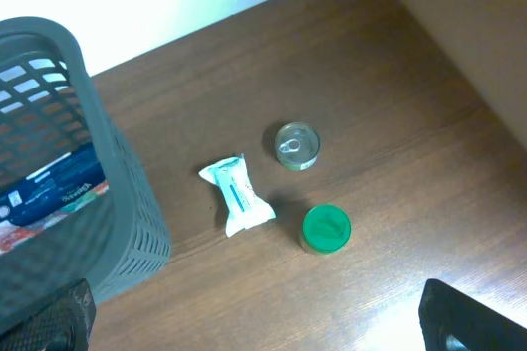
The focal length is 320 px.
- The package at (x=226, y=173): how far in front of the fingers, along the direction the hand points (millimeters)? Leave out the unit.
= 409
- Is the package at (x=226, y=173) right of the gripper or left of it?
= left
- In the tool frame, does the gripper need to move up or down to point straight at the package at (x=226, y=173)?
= down
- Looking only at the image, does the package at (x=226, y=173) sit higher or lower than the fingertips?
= higher
